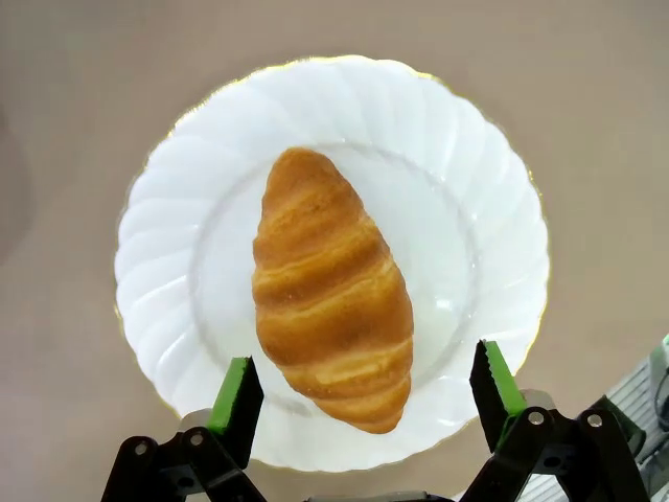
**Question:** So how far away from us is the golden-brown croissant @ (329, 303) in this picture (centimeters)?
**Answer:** 14.5cm

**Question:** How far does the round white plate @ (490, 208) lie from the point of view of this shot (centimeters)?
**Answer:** 17.5cm

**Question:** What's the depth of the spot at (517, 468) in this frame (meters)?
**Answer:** 0.074m

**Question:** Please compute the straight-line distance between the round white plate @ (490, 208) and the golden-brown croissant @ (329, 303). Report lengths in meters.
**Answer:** 0.094m

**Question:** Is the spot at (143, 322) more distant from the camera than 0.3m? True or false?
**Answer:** False

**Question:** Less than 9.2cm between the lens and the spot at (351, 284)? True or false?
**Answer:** False

